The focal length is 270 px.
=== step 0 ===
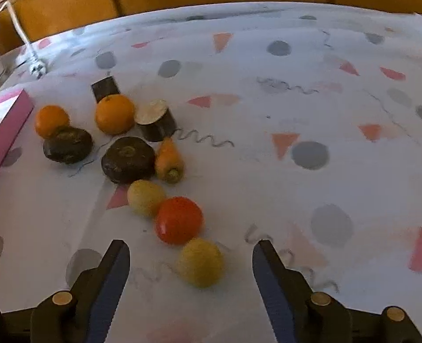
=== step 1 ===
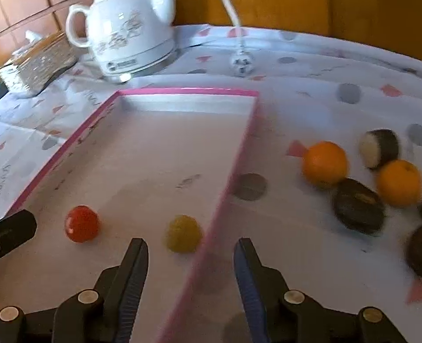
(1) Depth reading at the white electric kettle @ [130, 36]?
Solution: 37.6 cm.
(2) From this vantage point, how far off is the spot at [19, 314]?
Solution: 5.8 cm.
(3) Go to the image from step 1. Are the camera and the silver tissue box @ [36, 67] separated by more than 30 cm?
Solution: Yes.
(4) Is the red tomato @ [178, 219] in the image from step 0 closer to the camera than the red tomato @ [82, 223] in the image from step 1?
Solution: Yes.
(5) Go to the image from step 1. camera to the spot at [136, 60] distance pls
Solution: 40.8 cm.
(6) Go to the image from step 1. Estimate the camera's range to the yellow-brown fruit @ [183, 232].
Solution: 18.2 cm.
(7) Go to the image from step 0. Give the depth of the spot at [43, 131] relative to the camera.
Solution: 23.4 cm.
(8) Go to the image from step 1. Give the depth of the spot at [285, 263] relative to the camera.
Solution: 17.5 cm.
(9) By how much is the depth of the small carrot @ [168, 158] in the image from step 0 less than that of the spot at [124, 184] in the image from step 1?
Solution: 5.0 cm.
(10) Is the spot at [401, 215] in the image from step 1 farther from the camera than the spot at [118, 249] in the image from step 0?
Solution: Yes.
